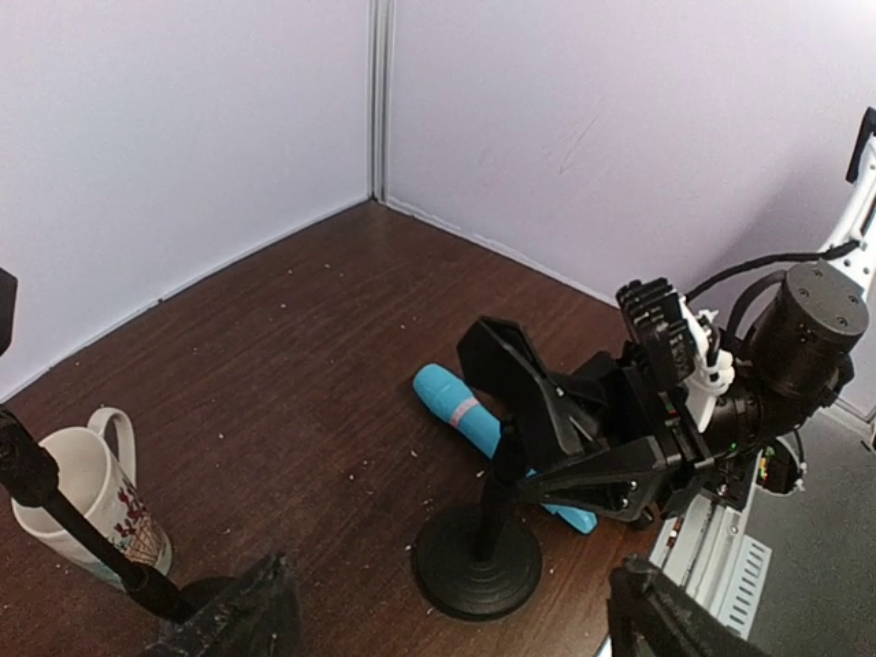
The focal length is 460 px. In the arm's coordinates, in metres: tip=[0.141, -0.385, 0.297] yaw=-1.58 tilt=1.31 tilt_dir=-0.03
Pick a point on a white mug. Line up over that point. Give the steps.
White mug: at (123, 516)
Where the gripper would land: below the image
Error right in the image ≈ -0.221 m
Error up in the image ≈ 0.079 m
Image right, in the arm's axes = (cos(yaw), sin(yaw)) = (cos(-1.58), sin(-1.58)) = (-0.009, -1.000)
Image up, in the arm's axes = (-sin(yaw), cos(yaw)) = (1.000, -0.009)
Move = error right * image right + error up * image up = -0.221 * (-0.009, -1.000) + 0.079 * (1.000, -0.009) = (0.081, 0.220) m
Target = tip + move = (0.141, -0.385) + (0.081, 0.220) = (0.222, -0.165) m
Distance to move = sqrt(0.081^2 + 0.220^2) = 0.234 m
Already lined up (within 0.02 m)? 0.234 >= 0.02, so no
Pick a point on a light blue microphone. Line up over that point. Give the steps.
Light blue microphone: at (445, 396)
Where the gripper would land: below the image
Error right in the image ≈ 0.011 m
Error up in the image ≈ 0.284 m
Image right, in the arm's axes = (cos(yaw), sin(yaw)) = (cos(-1.58), sin(-1.58)) = (-0.009, -1.000)
Image up, in the arm's axes = (-sin(yaw), cos(yaw)) = (1.000, -0.009)
Move = error right * image right + error up * image up = 0.011 * (-0.009, -1.000) + 0.284 * (1.000, -0.009) = (0.284, -0.014) m
Target = tip + move = (0.141, -0.385) + (0.284, -0.014) = (0.425, -0.399) m
Distance to move = sqrt(0.284^2 + (-0.014)^2) = 0.284 m
Already lined up (within 0.02 m)? 0.284 >= 0.02, so no
